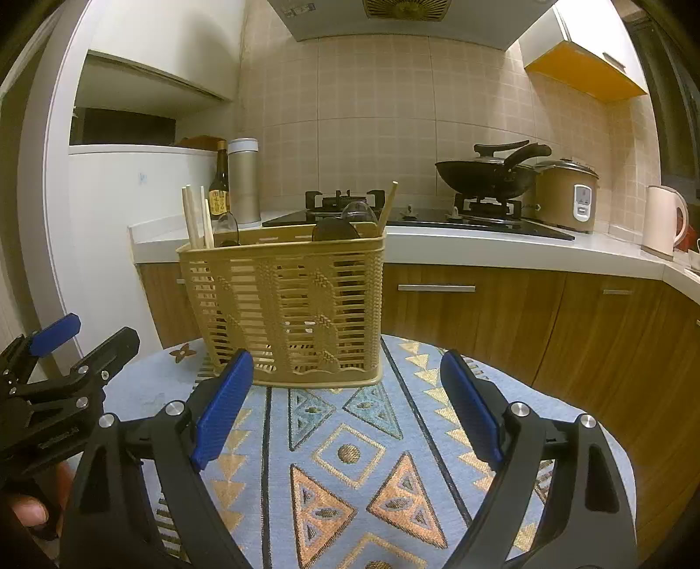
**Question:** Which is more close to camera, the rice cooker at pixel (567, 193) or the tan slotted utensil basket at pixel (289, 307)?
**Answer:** the tan slotted utensil basket

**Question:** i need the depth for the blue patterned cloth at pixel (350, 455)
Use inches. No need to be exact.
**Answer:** 7 inches

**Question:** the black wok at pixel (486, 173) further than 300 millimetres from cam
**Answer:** yes

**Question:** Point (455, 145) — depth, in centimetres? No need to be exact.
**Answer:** 87 centimetres

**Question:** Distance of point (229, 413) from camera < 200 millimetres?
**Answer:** yes

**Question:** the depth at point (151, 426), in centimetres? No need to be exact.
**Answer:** 5 centimetres

